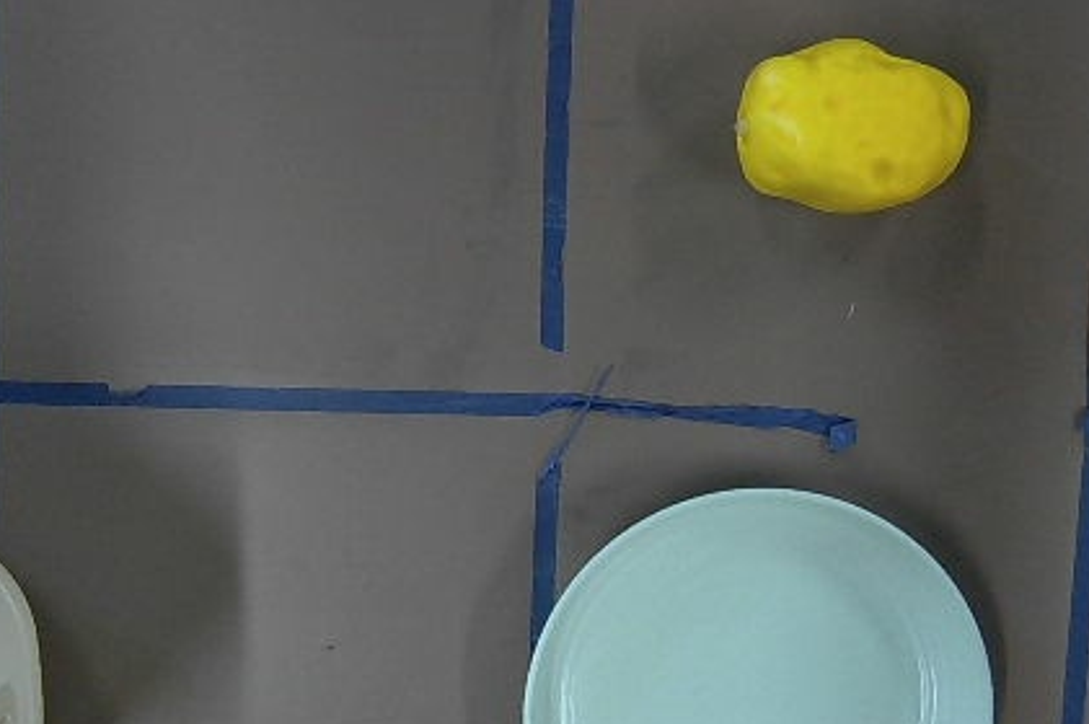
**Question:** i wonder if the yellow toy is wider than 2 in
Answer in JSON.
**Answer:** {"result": true}

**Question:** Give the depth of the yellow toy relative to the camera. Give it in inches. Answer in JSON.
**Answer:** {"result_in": 17.7}

